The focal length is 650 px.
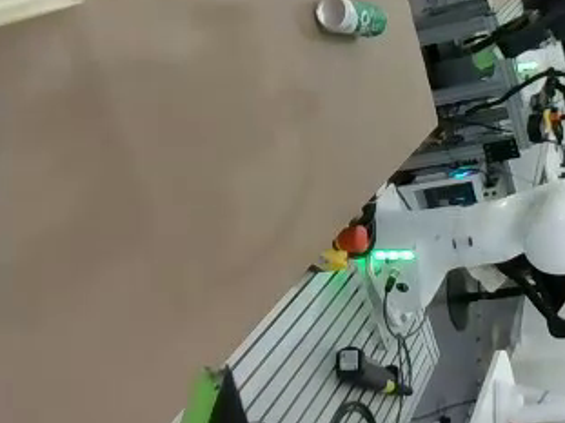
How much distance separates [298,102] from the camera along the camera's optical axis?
0.81 m

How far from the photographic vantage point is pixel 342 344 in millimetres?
1075

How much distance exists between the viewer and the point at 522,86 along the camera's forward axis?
9.057 ft

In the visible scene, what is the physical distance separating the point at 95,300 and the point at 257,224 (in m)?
0.24

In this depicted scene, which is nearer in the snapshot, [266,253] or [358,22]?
[266,253]

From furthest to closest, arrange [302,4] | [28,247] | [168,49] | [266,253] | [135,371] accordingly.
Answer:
1. [302,4]
2. [266,253]
3. [168,49]
4. [135,371]
5. [28,247]

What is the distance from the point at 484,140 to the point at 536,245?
86.03 inches

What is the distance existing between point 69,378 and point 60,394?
0.02m

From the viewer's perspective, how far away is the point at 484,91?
2878 mm

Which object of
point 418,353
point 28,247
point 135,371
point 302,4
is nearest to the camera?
point 28,247

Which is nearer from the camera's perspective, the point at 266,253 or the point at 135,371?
the point at 135,371

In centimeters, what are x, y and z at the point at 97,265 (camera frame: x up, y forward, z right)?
(-4.4, 51.2, -14.9)

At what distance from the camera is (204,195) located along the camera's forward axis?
0.63 m

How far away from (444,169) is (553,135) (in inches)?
23.52

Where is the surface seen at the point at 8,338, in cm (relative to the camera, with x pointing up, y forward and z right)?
(-8.9, 43.2, -19.5)

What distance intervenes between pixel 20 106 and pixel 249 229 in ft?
0.98

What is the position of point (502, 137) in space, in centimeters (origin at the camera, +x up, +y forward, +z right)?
(35.5, 298.4, 104.2)

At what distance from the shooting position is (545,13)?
75.3cm

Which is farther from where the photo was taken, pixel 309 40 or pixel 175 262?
pixel 309 40

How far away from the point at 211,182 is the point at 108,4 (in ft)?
0.66

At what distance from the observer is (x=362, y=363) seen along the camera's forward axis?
1.06 metres

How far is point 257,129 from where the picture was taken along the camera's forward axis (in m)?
0.72

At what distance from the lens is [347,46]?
3.109ft
